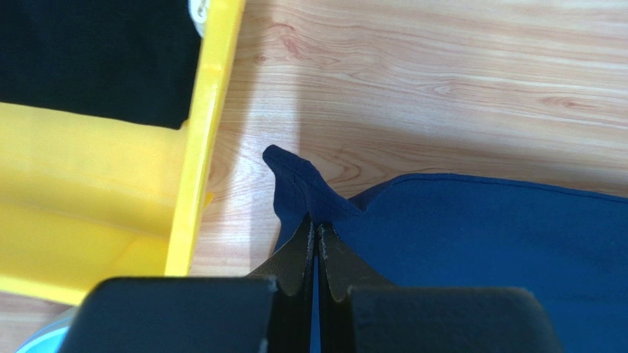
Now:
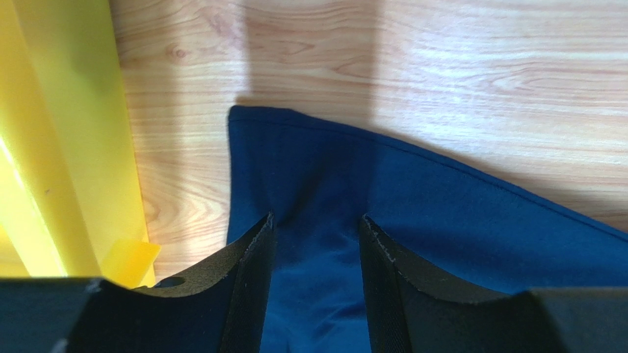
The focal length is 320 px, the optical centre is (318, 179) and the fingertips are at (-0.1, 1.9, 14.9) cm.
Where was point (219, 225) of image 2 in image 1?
[257, 185]
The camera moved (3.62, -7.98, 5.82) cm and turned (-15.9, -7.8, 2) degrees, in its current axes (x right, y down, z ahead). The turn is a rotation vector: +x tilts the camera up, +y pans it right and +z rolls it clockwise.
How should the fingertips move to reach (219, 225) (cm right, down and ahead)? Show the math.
Same point in image 1: (257, 185)
Lens distortion: small
Corrected for the turn = (257, 185) rotated by (15.9, 7.8, -2) degrees = (299, 96)
Parallax in y = 96 - 225 = -129 px
Pixels from centre = 96 - 179 = -83 px
Depth = (focal length × move down - pixels from centre × move ahead) / parallax = (320 × (-7.98) - (-83) × 5.82) / (-129) = (-2553.6 - (-483.06)) / (-129) = -2070.54 / (-129) = 16.1 cm
Right of the camera = (x - centre x) × depth / focal length = (219 - 318) × 16.1 / 320 = -5.0 cm
Down from the camera = (y - centre y) × depth / focal length = (225 - 179) × 16.1 / 320 = 2.3 cm
Offset = (right, down, depth) - fingertips = (-5.0, 2.3, 16.1) - (-0.1, 1.9, 14.9) = (-4.9, 0.4, 1.2) cm
Between the fingers? maybe
